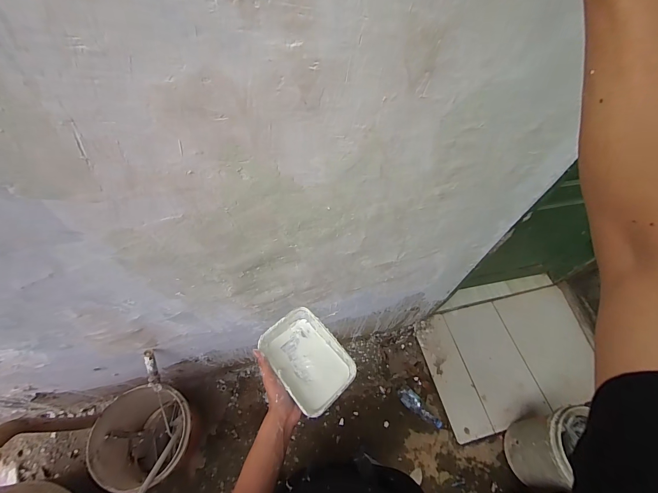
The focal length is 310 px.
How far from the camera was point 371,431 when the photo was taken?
1502mm

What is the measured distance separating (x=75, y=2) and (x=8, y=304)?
70.3 cm

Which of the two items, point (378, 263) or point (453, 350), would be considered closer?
point (378, 263)

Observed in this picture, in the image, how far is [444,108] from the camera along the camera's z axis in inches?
20.15

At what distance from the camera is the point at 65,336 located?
82.9 centimetres

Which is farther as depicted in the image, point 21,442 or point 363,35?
point 21,442

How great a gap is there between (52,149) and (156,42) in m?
0.210

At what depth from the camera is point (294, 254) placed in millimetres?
785

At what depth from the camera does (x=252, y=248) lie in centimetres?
71.1

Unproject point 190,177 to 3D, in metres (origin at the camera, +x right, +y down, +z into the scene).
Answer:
(-0.221, -0.111, 0.492)

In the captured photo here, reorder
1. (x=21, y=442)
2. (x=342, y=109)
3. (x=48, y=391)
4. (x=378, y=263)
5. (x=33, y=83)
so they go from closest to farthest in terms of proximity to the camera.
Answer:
1. (x=33, y=83)
2. (x=342, y=109)
3. (x=378, y=263)
4. (x=48, y=391)
5. (x=21, y=442)

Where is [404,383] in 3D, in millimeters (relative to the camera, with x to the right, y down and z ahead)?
(399, 726, 1625)

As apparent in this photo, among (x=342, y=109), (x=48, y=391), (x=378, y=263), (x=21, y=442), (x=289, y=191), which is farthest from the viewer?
(x=21, y=442)

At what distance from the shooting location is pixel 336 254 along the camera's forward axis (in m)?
0.844

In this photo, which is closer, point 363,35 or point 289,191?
point 363,35

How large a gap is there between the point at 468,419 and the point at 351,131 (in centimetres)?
165.0

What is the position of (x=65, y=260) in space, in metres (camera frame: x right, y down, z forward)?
(-0.498, 0.027, 0.581)

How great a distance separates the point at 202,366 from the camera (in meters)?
1.363

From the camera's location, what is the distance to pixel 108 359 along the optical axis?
1064 millimetres

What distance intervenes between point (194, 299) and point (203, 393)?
0.914 metres

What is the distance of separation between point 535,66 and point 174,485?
1828 mm

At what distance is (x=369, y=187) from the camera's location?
63.3 cm

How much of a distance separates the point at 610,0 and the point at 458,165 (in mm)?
436
